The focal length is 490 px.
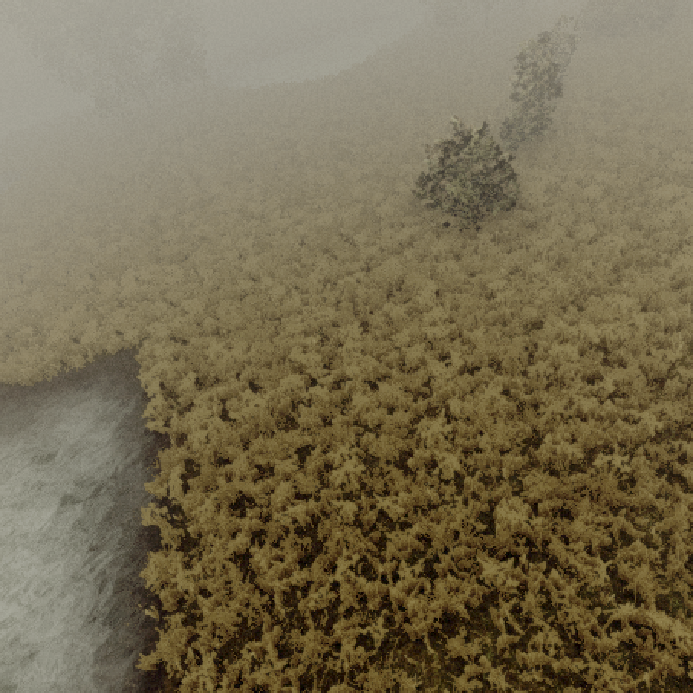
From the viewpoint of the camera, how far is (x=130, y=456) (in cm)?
1098

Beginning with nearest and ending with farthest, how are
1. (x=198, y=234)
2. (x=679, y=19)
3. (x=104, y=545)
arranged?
(x=104, y=545) → (x=198, y=234) → (x=679, y=19)

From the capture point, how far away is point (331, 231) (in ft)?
56.0

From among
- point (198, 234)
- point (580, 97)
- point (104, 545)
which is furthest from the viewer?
point (580, 97)

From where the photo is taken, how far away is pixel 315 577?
24.7ft

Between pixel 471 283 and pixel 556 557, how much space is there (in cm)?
763

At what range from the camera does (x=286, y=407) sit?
1086 cm

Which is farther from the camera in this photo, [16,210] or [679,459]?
[16,210]

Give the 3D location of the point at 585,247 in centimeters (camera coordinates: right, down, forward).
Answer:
(618, -258, 1270)

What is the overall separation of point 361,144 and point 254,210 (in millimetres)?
7915

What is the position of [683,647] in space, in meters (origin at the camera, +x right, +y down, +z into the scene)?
(4.04, 3.61, 5.89)

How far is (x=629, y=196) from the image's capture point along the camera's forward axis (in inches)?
589

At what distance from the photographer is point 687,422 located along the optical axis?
867 centimetres

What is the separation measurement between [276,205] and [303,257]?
5510mm

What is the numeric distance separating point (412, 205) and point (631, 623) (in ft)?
48.7

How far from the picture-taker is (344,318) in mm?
12577

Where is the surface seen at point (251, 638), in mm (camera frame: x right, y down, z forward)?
(-1424, 4376, 7341)

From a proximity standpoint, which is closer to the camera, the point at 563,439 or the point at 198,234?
the point at 563,439

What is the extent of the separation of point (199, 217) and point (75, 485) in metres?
12.7

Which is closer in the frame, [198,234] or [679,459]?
[679,459]

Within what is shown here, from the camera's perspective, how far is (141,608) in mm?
8119
